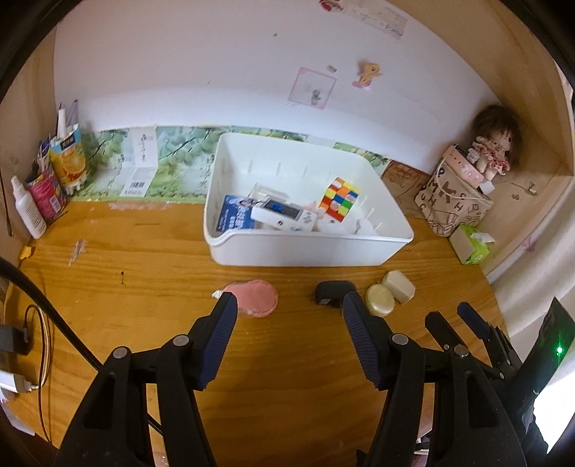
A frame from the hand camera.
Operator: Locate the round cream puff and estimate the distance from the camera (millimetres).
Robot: 380,305, 298 mm
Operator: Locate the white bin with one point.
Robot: 308,247
